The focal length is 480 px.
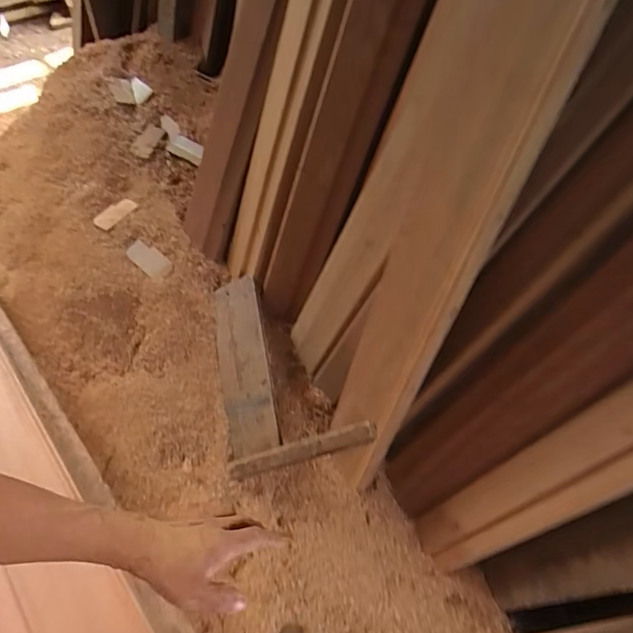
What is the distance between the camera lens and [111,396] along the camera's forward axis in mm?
912

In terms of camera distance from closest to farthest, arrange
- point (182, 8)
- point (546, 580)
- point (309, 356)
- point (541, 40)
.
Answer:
point (541, 40) → point (546, 580) → point (309, 356) → point (182, 8)

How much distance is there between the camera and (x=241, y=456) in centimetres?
90.6

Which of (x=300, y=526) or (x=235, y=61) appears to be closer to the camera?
(x=300, y=526)

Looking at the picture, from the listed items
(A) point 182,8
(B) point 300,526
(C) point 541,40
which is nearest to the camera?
(C) point 541,40

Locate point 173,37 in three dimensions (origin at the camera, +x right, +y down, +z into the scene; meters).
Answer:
(-0.386, -0.749, 1.301)

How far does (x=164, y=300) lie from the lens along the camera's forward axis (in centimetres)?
100.6

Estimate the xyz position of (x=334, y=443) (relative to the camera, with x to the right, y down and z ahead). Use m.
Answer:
(0.030, 0.212, 0.804)

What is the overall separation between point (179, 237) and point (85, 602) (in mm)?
734

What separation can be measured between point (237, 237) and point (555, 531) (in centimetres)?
79.8

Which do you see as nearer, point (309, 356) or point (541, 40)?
point (541, 40)

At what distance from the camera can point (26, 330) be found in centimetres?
90.5

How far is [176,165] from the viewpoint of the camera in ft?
3.809

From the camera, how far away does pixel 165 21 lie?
126.5cm

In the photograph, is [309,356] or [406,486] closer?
[406,486]

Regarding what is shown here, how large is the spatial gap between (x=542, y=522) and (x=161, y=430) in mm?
658

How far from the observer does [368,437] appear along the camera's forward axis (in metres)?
0.776

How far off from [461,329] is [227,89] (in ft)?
3.168

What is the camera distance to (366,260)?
0.790m

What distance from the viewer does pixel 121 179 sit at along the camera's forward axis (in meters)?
1.119

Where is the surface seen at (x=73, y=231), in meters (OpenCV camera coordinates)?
(-0.518, -0.182, 1.032)

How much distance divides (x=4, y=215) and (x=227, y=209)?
45.6 centimetres

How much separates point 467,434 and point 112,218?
843mm
